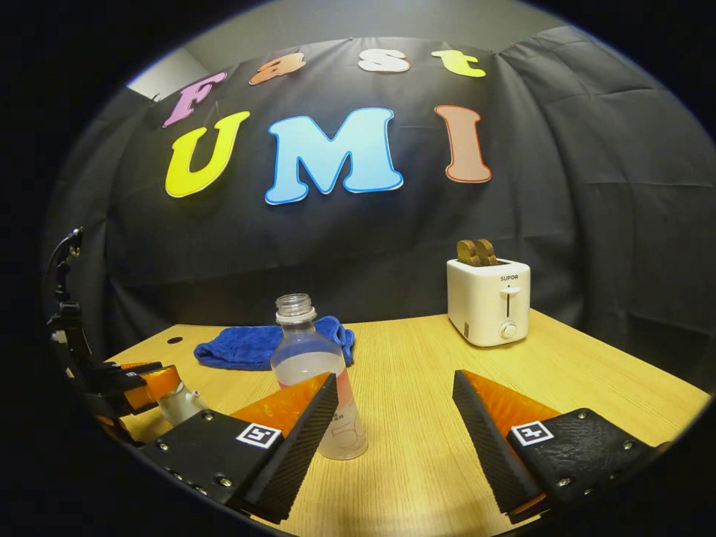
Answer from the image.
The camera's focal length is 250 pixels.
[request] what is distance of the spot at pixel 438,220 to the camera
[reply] 56.7 cm
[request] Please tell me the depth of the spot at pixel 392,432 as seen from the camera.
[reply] 20.4 cm
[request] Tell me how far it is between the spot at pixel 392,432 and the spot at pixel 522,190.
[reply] 69.1 cm
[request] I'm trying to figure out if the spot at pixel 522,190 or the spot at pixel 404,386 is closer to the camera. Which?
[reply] the spot at pixel 404,386
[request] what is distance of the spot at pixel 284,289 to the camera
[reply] 61.9 cm
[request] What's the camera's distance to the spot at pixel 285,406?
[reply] 9.8 cm
